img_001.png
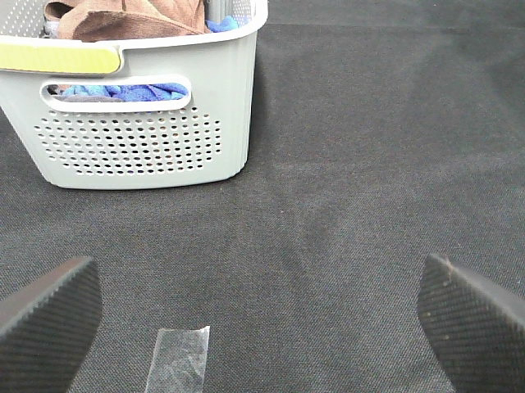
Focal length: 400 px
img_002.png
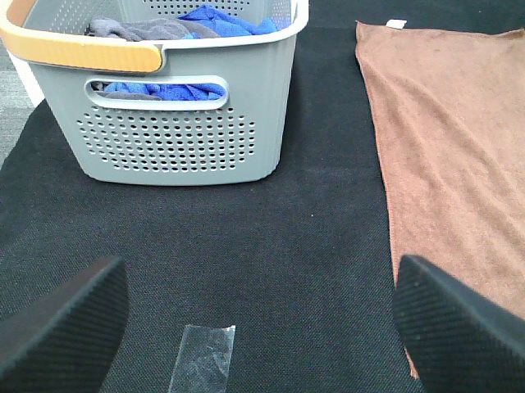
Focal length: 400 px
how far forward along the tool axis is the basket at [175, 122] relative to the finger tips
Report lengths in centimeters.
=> About 27.2 cm, forward only.
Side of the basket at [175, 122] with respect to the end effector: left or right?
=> Pretty sure it's left.
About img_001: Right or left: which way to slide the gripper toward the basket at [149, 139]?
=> Going by the photo, left.
